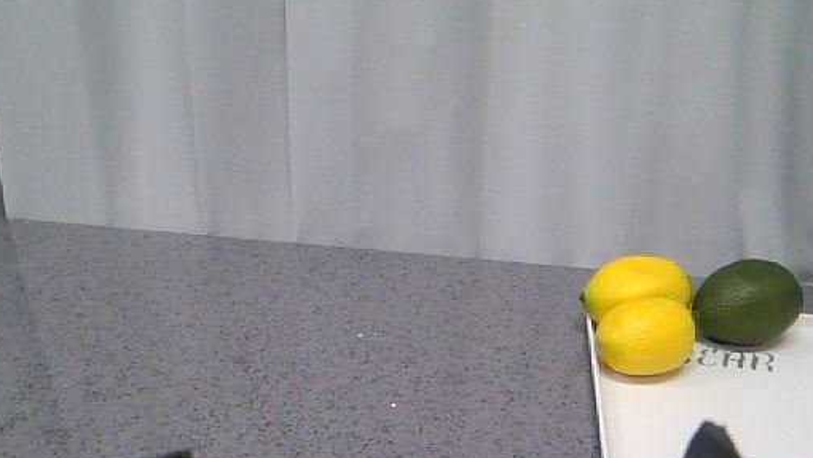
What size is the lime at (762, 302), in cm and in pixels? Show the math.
Real size ≈ 7.9 cm
Edges: (694, 302), (802, 302)
Size in the image = 802 - 694 = 108 px
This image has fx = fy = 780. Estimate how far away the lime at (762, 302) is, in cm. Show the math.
Depth = focal length · real size / size in the image = 780 · 7.9 / 108 = 57.1 cm
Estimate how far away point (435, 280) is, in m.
0.716
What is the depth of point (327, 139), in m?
0.720
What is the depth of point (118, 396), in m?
0.517
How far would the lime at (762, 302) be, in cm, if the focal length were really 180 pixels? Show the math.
Depth = focal length · real size / size in the image = 180 · 7.9 / 108 = 13.2 cm
